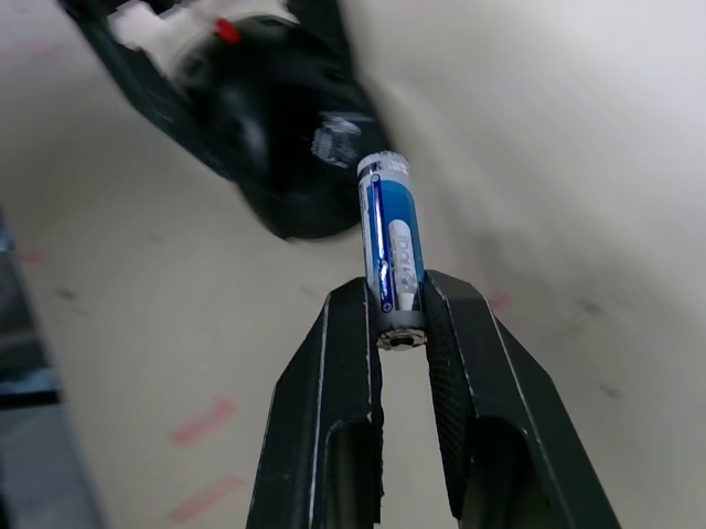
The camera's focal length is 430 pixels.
The straight-line distance between the battery at 391,245 and the spot at 435,311 is 2.1 centimetres.
The spot at 464,379 lies at a distance from the spot at 564,418 of about 1.5 centimetres.
Out of the spot at 192,414 and the battery at 391,245, closest to the camera is the battery at 391,245.
The range from the camera to the spot at 464,379 is 6.3 centimetres.
The estimated depth of the spot at 495,191 from the camera is 15.5 centimetres.
